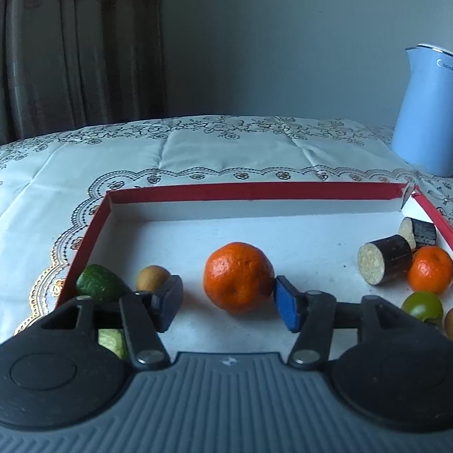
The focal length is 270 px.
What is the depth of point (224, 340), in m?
0.149
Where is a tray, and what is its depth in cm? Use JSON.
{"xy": [258, 191], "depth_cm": 23.4}
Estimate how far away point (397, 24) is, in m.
0.642
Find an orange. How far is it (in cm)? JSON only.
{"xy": [238, 277], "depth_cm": 14.3}
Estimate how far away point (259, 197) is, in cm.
23.6
